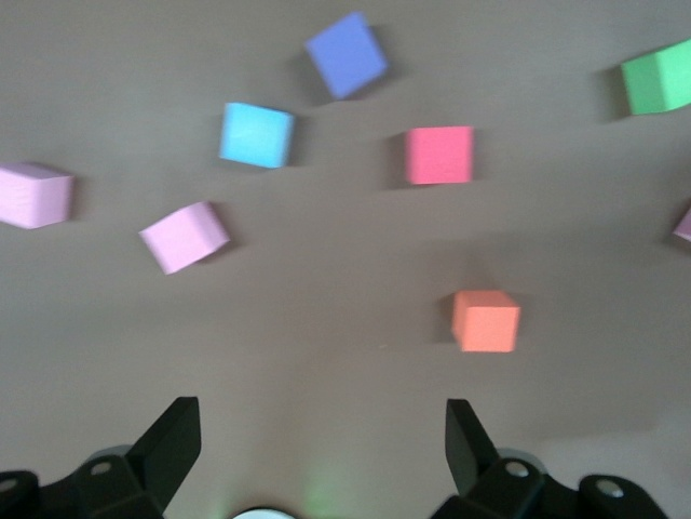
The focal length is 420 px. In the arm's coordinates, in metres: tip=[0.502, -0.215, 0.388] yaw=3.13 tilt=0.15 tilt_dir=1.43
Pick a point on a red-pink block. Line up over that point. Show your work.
Red-pink block: pixel (439, 151)
Going straight down, the gripper lands at: (346, 239)
Error right in the picture ≈ 0.106 m
Error up in the picture ≈ 0.106 m
Picture right, in the arm's axes = (cos(yaw), sin(yaw)) = (cos(3.13), sin(3.13)) = (-1.000, 0.012)
Picture up, in the arm's axes = (-sin(yaw), cos(yaw)) = (-0.012, -1.000)
Move = error right × picture right + error up × picture up = 0.106 × (-1.000, 0.012) + 0.106 × (-0.012, -1.000) = (-0.107, -0.105) m
New position = tip + move = (0.502, -0.215) + (-0.107, -0.105) = (0.395, -0.320) m
Length of the move = √((-0.107)² + (-0.105)²) = 0.150 m
Already lined up (within 0.02 m)? 0.150 ≥ 0.02, so no
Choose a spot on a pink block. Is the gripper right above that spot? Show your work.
Pink block: pixel (190, 233)
Going straight down, the gripper lands at: (346, 239)
Error right in the picture ≈ -0.181 m
Error up in the picture ≈ 0.022 m
Picture right, in the arm's axes = (cos(yaw), sin(yaw)) = (cos(3.13), sin(3.13)) = (-1.000, 0.012)
Picture up, in the arm's axes = (-sin(yaw), cos(yaw)) = (-0.012, -1.000)
Move = error right × picture right + error up × picture up = -0.181 × (-1.000, 0.012) + 0.022 × (-0.012, -1.000) = (0.181, -0.024) m
New position = tip + move = (0.502, -0.215) + (0.181, -0.024) = (0.683, -0.239) m
Length of the move = √(0.181² + (-0.024)²) = 0.183 m
Lined up (within 0.02 m)? 0.183 ≥ 0.02, so no
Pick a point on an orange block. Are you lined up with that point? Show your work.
Orange block: pixel (486, 314)
Going straight down, the gripper lands at: (346, 239)
Error right in the picture ≈ 0.168 m
Error up in the picture ≈ -0.084 m
Picture right, in the arm's axes = (cos(yaw), sin(yaw)) = (cos(3.13), sin(3.13)) = (-1.000, 0.012)
Picture up, in the arm's axes = (-sin(yaw), cos(yaw)) = (-0.012, -1.000)
Move = error right × picture right + error up × picture up = 0.168 × (-1.000, 0.012) + (-0.084) × (-0.012, -1.000) = (-0.167, 0.086) m
New position = tip + move = (0.502, -0.215) + (-0.167, 0.086) = (0.335, -0.129) m
Length of the move = √((-0.167)² + 0.086²) = 0.188 m
Lined up (within 0.02 m)? 0.188 ≥ 0.02, so no
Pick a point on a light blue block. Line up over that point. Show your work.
Light blue block: pixel (255, 137)
Going straight down, the gripper lands at: (346, 239)
Error right in the picture ≈ -0.095 m
Error up in the picture ≈ 0.127 m
Picture right, in the arm's axes = (cos(yaw), sin(yaw)) = (cos(3.13), sin(3.13)) = (-1.000, 0.012)
Picture up, in the arm's axes = (-sin(yaw), cos(yaw)) = (-0.012, -1.000)
Move = error right × picture right + error up × picture up = -0.095 × (-1.000, 0.012) + 0.127 × (-0.012, -1.000) = (0.093, -0.128) m
New position = tip + move = (0.502, -0.215) + (0.093, -0.128) = (0.595, -0.343) m
Length of the move = √(0.093² + (-0.128)²) = 0.158 m
Already lined up (within 0.02 m)? 0.158 ≥ 0.02, so no
